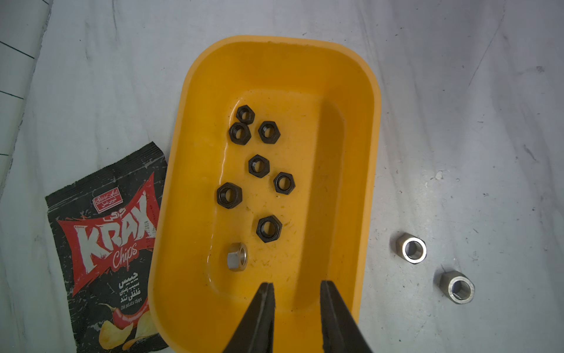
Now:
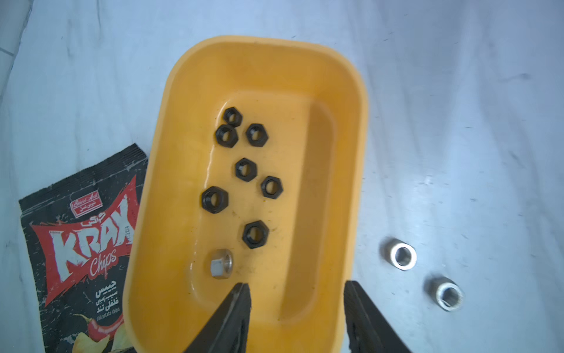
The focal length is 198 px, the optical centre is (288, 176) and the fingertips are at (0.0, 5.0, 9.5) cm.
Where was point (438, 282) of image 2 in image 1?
[448, 275]
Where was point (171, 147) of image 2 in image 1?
[189, 146]
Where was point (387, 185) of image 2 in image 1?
[398, 180]
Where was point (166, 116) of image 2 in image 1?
[183, 116]
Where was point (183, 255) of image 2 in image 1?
[200, 248]
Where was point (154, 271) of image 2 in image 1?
[175, 265]
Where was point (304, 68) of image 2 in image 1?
[314, 66]
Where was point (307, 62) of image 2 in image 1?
[317, 61]
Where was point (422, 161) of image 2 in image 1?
[433, 156]
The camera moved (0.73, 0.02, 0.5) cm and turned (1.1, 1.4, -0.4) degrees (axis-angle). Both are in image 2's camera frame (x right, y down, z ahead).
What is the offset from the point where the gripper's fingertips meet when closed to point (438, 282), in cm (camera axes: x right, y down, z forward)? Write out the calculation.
Match in image 1: (448, 275)
Lens distortion: small
Without the rotation = (448, 275) rotated by (-1.1, -1.4, 0.4) degrees = (441, 279)
Parallax in x = 441 − 438 = 3 px, too small to triangulate
Depth by eye ≈ 18.6 cm
Right of the camera ≈ 14.0 cm
Down from the camera ≈ 9.3 cm
Offset = (right, down, depth) − fingertips = (14.0, 9.3, 18.6) − (0.0, 5.0, 9.5) = (14.0, 4.3, 9.1) cm
Between the fingers? no
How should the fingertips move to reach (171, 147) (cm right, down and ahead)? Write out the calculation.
Match in image 1: (189, 146)
Lens distortion: small
Without the rotation = (189, 146) rotated by (-1.1, -1.4, 0.4) degrees = (183, 149)
Parallax in x = 183 − 171 = 12 px
Pixels from centre = 183 − 288 = -105 px
Depth = (focal length × move right − pixels from centre × move ahead) ÷ parallax = (198 × 0.73 − (-105) × 0.5) ÷ 12 = (144.54 − (-52.5)) ÷ 12 = 197.04 ÷ 12 = 16.4 cm
Right of the camera ≈ -9.7 cm
Down from the camera ≈ -2.2 cm
Offset = (right, down, depth) − fingertips = (-9.7, -2.2, 16.4) − (0.0, 5.0, 9.5) = (-9.7, -7.2, 6.9) cm
Between the fingers? no
